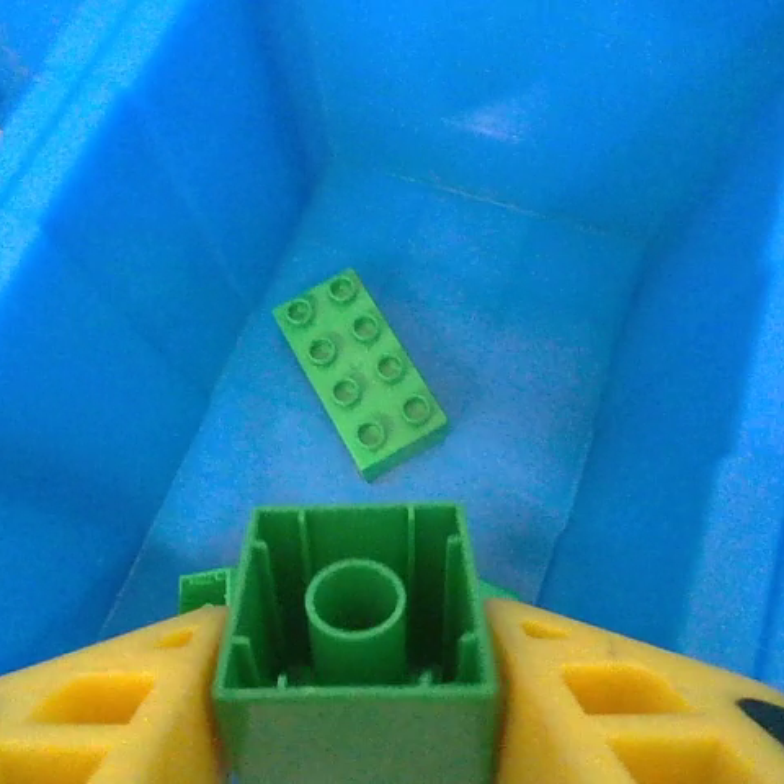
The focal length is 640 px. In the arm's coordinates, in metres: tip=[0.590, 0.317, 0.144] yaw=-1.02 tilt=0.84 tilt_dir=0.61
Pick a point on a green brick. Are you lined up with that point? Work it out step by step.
Green brick: at (379, 404)
Going straight down, the gripper lands at: (359, 634)
Gap right in the image ≈ 0.002 m
Gap up in the image ≈ 0.070 m
Image right, in the arm's axes = (cos(yaw), sin(yaw)) = (cos(-1.02), sin(-1.02)) = (0.523, -0.852)
Image up, in the arm's axes = (-sin(yaw), cos(yaw)) = (0.852, 0.523)
Move = gap right * image right + gap up * image up = 0.002 * (0.523, -0.852) + 0.070 * (0.852, 0.523) = (0.061, 0.035) m
New position = tip + move = (0.590, 0.317) + (0.061, 0.035) = (0.651, 0.352) m
Distance to move = sqrt(0.061^2 + 0.035^2) = 0.070 m
Lined up (within 0.02 m)? 0.070 >= 0.02, so no
